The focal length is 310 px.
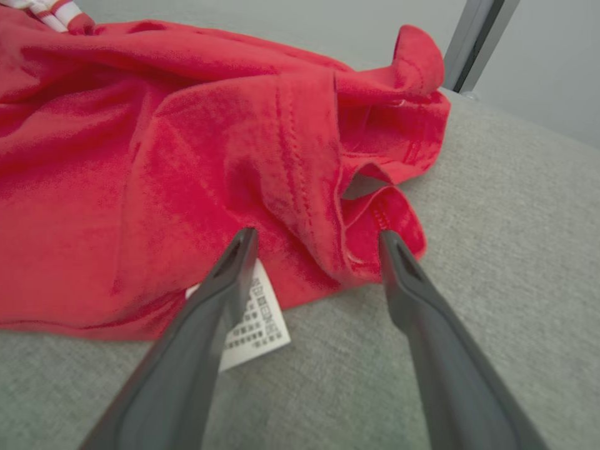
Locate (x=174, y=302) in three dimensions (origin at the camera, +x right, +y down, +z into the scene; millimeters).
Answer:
(-42, 26, 105)

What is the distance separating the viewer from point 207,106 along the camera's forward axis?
0.11m

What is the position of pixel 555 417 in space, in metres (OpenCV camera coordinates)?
(0.087, 0.066, 0.095)

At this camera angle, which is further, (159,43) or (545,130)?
(545,130)

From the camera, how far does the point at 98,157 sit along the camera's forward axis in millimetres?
142

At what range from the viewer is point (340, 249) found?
0.10 m

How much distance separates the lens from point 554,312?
0.387 feet

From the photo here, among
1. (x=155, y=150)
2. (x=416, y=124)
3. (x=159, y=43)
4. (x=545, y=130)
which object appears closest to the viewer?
(x=155, y=150)

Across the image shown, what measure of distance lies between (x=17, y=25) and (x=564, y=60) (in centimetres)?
57.0

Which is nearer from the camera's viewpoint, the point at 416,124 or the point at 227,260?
the point at 227,260

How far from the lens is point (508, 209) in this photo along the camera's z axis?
0.499ft

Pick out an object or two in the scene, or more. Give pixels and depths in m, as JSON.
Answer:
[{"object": "white care label", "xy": [256, 322], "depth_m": 0.094}]

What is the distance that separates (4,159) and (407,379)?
0.18 meters

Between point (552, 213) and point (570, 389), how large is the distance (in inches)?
3.76

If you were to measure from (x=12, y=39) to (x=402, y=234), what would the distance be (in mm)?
193

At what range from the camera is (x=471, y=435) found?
51mm

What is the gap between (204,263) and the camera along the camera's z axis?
109 millimetres

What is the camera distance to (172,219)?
0.357 ft
